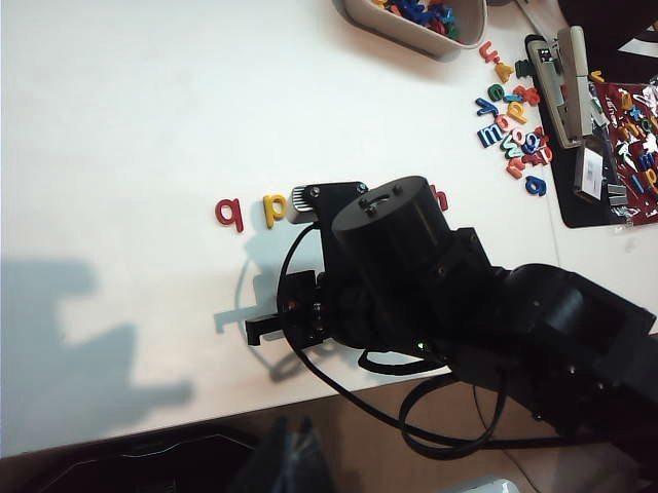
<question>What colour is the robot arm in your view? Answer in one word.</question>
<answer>Black</answer>
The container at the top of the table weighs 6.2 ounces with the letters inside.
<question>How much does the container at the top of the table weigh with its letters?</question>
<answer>6.2 ounces</answer>
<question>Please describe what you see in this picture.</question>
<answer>A black robot arm reaches over a white table scattered with colourful plastic letters, with a container of more letters at the top and a bag of them on the right.</answer>
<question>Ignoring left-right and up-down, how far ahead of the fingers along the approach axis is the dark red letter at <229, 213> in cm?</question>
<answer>Roughly 34 cm ahead of the tips.</answer>
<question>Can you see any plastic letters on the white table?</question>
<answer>Yes, several.</answer>
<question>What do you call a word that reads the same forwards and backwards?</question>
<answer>It is called a palindrome.</answer>
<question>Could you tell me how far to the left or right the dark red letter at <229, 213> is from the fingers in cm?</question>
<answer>My estimate is 10 cm left.</answer>
